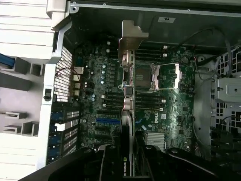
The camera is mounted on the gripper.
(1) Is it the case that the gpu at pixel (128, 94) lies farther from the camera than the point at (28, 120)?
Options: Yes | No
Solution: No
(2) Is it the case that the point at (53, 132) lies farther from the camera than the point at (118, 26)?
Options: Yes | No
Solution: No
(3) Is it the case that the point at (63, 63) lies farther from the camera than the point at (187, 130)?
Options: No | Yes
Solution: No
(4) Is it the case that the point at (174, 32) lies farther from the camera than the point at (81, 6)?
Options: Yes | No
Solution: Yes
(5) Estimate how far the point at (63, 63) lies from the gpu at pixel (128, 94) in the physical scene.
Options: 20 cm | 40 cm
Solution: 20 cm
